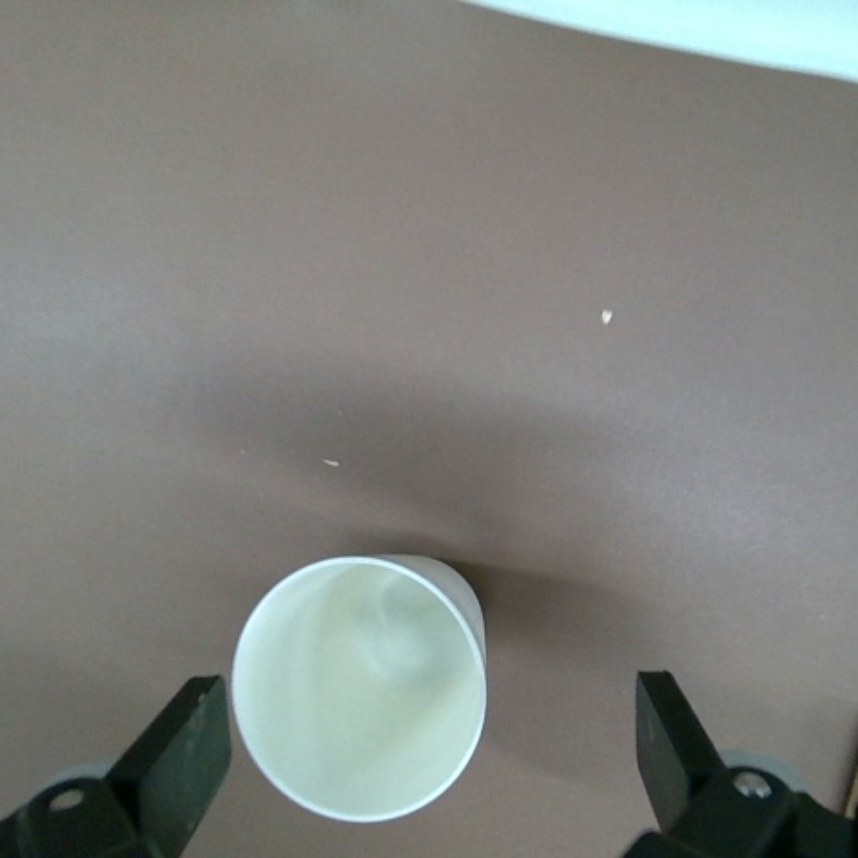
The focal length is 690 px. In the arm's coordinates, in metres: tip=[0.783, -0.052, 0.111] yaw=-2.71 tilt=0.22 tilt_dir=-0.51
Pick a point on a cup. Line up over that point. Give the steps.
Cup: pixel (360, 653)
Going straight down, the gripper lands at: (471, 622)
Gap right in the image ≈ -0.050 m
Gap up in the image ≈ -0.021 m
Image right, in the arm's axes = (cos(yaw), sin(yaw)) = (cos(-2.71), sin(-2.71)) = (-0.908, -0.418)
Image up, in the arm's axes = (-sin(yaw), cos(yaw)) = (0.418, -0.908)
Move = gap right × image right + gap up × image up = -0.050 × (-0.908, -0.418) + (-0.021) × (0.418, -0.908) = (0.037, 0.040) m
New position = tip + move = (0.783, -0.052) + (0.037, 0.040) = (0.820, -0.012) m
Length of the move = √(0.037² + 0.040²) = 0.054 m
Lined up before the move (within 0.02 m)? 0.054 ≥ 0.02, so no
